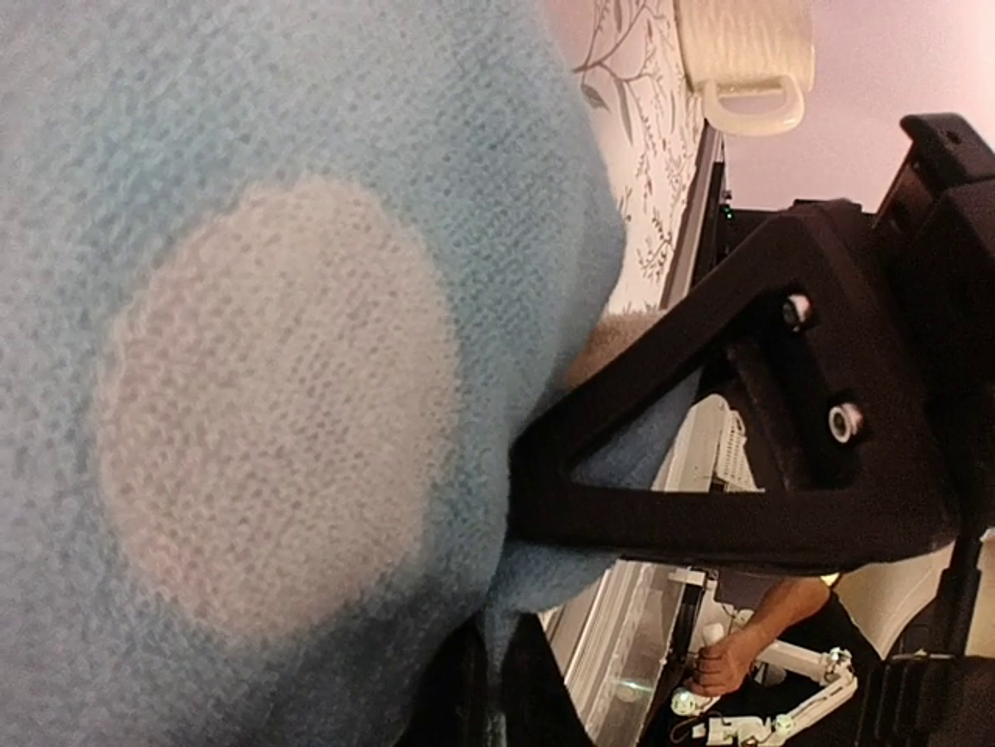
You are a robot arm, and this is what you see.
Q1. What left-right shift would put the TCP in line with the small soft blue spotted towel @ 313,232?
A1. From here, 18 mm to the left.

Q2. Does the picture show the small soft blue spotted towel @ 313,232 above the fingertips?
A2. Yes.

